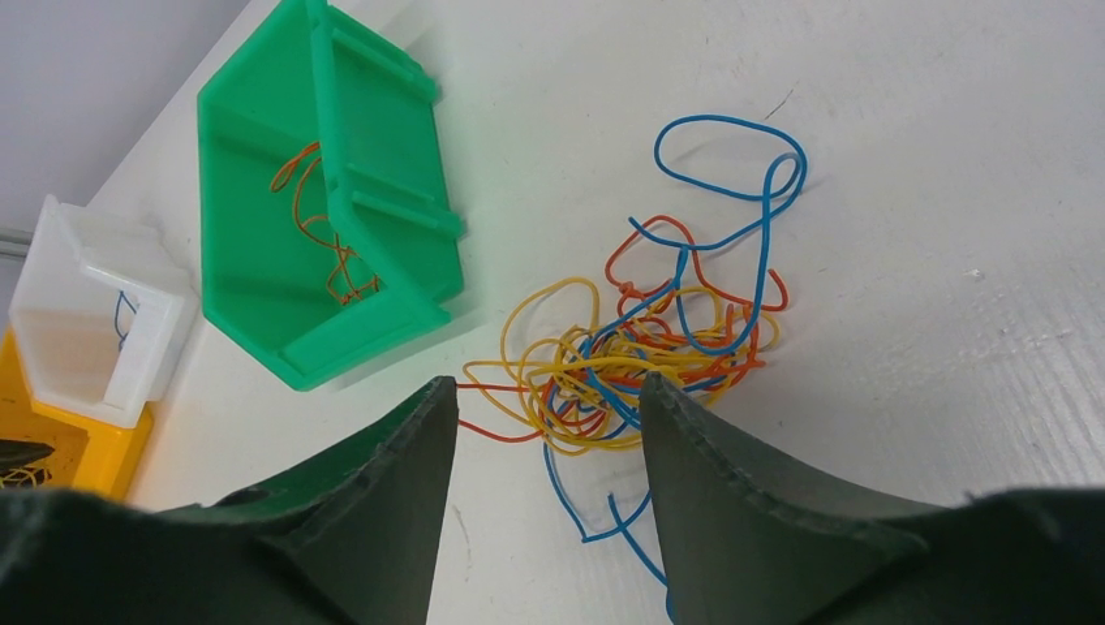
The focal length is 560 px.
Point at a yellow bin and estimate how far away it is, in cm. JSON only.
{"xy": [90, 462], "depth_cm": 45.4}
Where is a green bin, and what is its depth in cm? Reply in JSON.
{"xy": [374, 181], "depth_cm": 25.1}
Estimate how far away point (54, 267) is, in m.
0.498
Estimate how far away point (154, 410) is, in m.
0.495
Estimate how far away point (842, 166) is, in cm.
20.1
